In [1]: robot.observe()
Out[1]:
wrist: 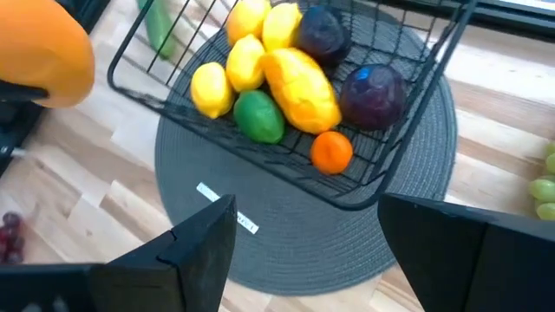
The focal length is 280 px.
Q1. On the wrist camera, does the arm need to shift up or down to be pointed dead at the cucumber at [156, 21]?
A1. up

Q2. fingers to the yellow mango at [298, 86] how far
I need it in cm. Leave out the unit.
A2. 20.4

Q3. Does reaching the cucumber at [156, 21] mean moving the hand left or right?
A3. left

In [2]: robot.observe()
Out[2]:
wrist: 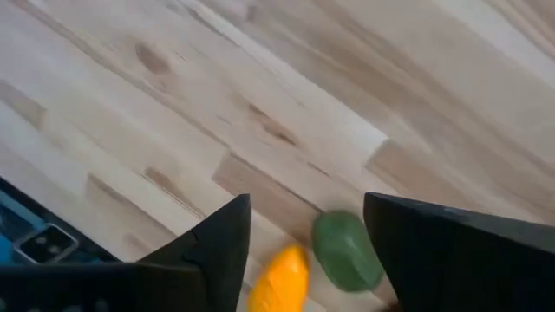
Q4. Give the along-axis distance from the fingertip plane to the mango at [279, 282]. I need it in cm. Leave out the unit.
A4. 9.1

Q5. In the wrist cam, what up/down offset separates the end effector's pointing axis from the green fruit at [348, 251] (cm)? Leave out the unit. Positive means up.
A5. -8.9

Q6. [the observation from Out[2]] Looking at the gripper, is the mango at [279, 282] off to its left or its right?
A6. left

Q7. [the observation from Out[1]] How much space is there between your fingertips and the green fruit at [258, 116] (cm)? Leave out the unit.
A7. 21.0

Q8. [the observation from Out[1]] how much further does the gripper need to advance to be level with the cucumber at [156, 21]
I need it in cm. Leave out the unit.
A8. 36.6

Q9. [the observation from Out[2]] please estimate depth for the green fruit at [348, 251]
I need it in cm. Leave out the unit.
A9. 21.7

